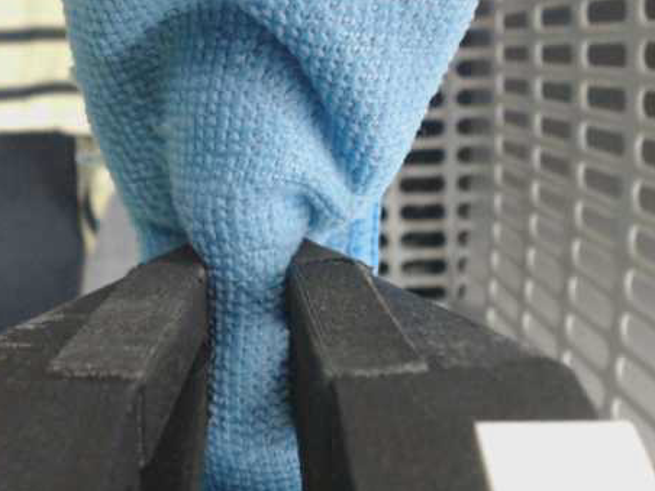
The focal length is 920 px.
In camera coordinates, the point at (448,242) has a depth of eighteen inches.
From where the picture was taken, the blue cloth at pixel (258,89) is about five inches away.
The picture puts the point at (441,183) at a depth of eighteen inches.
The segment joining the blue cloth at pixel (258,89) and the point at (568,131) has a length of eleven inches.
The distance from the camera to the point at (568,131) minus the distance to the point at (271,152) comes out to ten inches.
The nearer to the camera, of the point at (636,131) and the point at (234,316), is the point at (234,316).
From the lens, the point at (247,387) is about six inches away.
